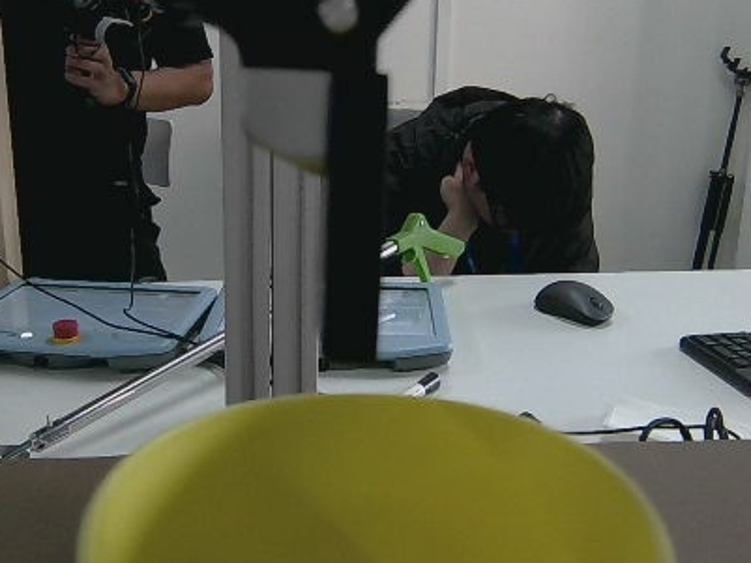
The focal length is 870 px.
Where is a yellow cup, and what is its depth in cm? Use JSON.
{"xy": [353, 530], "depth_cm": 13.6}
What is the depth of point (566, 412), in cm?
89.5
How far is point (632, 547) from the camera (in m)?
0.105
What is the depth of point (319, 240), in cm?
55.8
